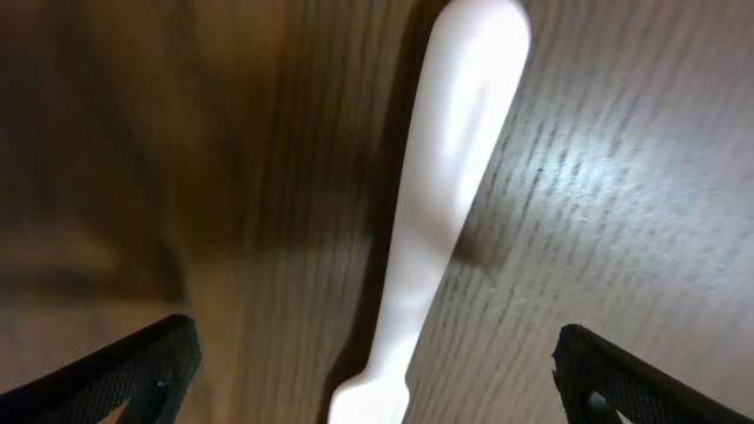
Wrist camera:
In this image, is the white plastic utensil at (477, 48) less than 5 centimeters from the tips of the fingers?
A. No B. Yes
A. No

